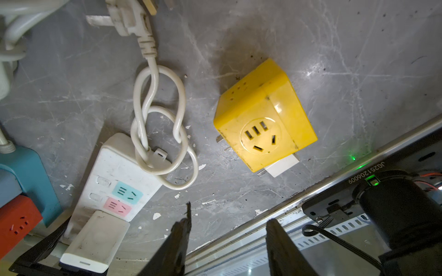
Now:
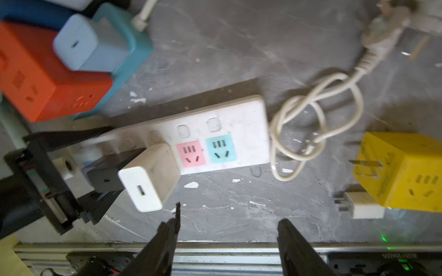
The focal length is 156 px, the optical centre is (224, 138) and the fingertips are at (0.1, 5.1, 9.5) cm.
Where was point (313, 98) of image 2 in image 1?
[143, 107]
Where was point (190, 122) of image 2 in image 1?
[91, 189]
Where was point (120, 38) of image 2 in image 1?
out of view
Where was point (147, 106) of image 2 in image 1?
[77, 187]
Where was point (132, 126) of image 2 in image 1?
[73, 211]
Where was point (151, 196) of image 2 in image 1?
[94, 263]
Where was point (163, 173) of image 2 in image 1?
[98, 238]
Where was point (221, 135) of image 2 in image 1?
[115, 185]
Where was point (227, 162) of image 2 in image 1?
[140, 198]
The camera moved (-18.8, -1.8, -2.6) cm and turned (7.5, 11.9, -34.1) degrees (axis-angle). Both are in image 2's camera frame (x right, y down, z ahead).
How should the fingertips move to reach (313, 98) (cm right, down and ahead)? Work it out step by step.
In image 1: (143, 107)
Lens distortion: small
Corrected for the turn = (143, 107) rotated by (-7.5, -11.9, 34.1) degrees = (132, 71)
Parallax in x = 132 - 313 = -181 px
Pixels from centre = 132 - 224 = -92 px
Depth = (focal length * move right - pixels from centre * move ahead) / parallax = (156 * (-18.8) - (-92) * (-2.6)) / (-181) = (-2932.8 - 239.2) / (-181) = -3172 / (-181) = 17.5 cm
Right of the camera ≈ 10.0 cm
Down from the camera ≈ -4.2 cm
From the fingertips = (right, down, depth) - fingertips = (10.0, -4.2, 17.5) - (0.1, 5.1, 9.5) = (9.9, -9.3, 8.0) cm
Between the fingers? no
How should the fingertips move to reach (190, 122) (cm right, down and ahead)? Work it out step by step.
In image 1: (91, 189)
Lens distortion: small
Corrected for the turn = (91, 189) rotated by (-7.5, -11.9, 34.1) degrees = (4, 107)
Parallax in x = 4 - 190 = -186 px
Pixels from centre = 4 - 224 = -220 px
Depth = (focal length * move right - pixels from centre * move ahead) / parallax = (156 * (-18.8) - (-220) * (-2.6)) / (-186) = (-2932.8 - 572) / (-186) = -3504.8 / (-186) = 18.8 cm
Right of the camera = (x - centre x) * depth / focal length = (190 - 224) * 18.8 / 156 = -4.1 cm
Down from the camera = (y - centre y) * depth / focal length = (122 - 138) * 18.8 / 156 = -1.9 cm
From the fingertips = (right, down, depth) - fingertips = (-4.1, -1.9, 18.8) - (0.1, 5.1, 9.5) = (-4.2, -7.0, 9.3) cm
Between the fingers? no
